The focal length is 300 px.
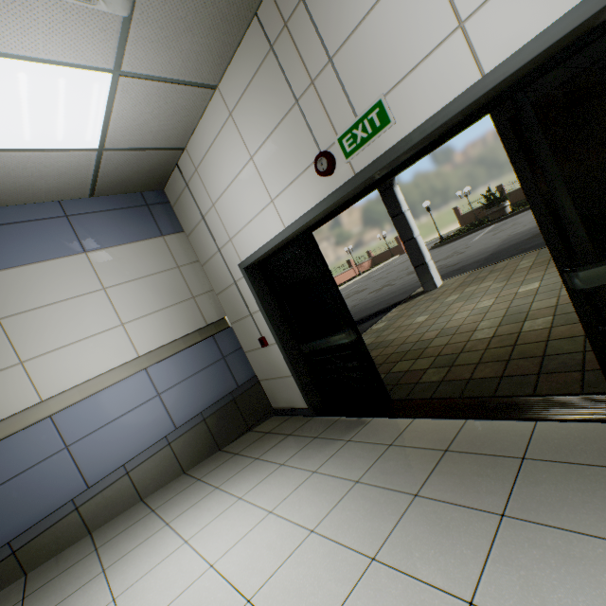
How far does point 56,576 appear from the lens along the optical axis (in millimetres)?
2576

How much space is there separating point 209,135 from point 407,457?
3862 mm

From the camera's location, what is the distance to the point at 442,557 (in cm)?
147

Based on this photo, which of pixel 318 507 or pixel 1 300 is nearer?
pixel 318 507

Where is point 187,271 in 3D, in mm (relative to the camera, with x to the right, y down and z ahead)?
(-1726, -476, 4547)

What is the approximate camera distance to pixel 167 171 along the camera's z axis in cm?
420

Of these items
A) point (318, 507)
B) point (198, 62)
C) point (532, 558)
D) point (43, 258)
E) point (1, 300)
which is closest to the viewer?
point (532, 558)

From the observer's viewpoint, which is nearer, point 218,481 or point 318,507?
point 318,507

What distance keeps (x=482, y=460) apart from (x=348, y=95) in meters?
2.79

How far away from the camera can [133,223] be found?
4227mm

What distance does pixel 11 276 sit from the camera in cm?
328

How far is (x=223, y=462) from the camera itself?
12.0 ft

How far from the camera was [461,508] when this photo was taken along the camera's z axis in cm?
171

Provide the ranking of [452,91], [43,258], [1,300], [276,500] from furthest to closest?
[43,258], [1,300], [276,500], [452,91]

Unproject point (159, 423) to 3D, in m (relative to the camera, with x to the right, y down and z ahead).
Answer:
(-1.79, 1.51, 3.79)

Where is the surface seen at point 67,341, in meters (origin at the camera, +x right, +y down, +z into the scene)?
(-2.67, 0.43, 3.44)

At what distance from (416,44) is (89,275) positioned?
403 cm

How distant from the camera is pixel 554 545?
1330 mm

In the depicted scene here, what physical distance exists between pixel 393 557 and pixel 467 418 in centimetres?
143

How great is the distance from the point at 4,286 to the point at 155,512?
285cm

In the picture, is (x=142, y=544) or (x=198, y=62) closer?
(x=142, y=544)

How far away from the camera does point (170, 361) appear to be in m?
4.07

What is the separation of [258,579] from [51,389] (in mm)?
2929
